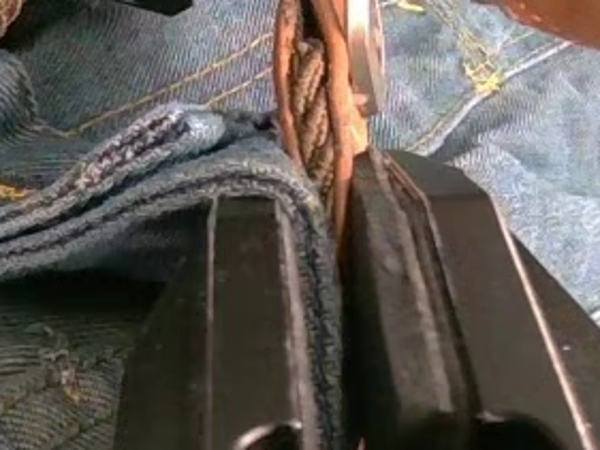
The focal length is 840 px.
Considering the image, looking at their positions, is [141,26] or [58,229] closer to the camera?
[58,229]

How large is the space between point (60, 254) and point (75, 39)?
54mm

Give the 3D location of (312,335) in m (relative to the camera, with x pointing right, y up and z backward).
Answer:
(0.001, -0.010, -0.075)

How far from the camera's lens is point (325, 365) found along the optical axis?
2.92 inches

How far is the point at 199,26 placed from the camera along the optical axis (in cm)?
15.4

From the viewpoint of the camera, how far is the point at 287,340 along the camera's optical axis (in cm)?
6.4

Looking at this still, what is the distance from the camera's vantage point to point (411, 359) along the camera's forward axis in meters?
0.064

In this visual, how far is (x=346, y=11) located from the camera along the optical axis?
0.330ft

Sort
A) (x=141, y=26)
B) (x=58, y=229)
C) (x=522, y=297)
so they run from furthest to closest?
1. (x=141, y=26)
2. (x=58, y=229)
3. (x=522, y=297)

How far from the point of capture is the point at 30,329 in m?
0.101

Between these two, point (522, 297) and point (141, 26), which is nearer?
point (522, 297)

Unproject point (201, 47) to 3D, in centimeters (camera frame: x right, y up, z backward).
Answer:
(-1.8, 3.3, -15.2)

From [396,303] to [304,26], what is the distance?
46 millimetres

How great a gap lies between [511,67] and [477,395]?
17.8 cm

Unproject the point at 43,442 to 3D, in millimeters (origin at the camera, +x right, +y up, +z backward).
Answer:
(-30, -25, -95)

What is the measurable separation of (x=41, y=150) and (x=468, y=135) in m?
0.119

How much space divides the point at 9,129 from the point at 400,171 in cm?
5.6

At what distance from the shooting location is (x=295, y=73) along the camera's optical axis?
9.6 cm

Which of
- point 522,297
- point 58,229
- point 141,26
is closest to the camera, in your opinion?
point 522,297

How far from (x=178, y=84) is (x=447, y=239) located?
8.2 centimetres

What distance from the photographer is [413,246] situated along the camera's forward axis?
75 mm

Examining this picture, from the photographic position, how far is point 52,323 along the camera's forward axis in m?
0.103
